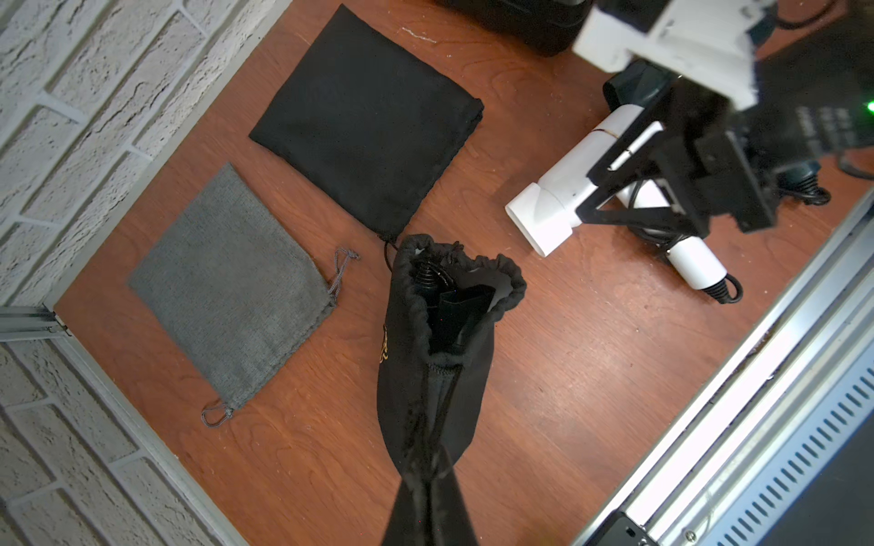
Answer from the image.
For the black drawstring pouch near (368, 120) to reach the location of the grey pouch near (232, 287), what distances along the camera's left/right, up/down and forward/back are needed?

181mm left, 200mm down and 11mm forward

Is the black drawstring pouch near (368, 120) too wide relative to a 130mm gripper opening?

Yes

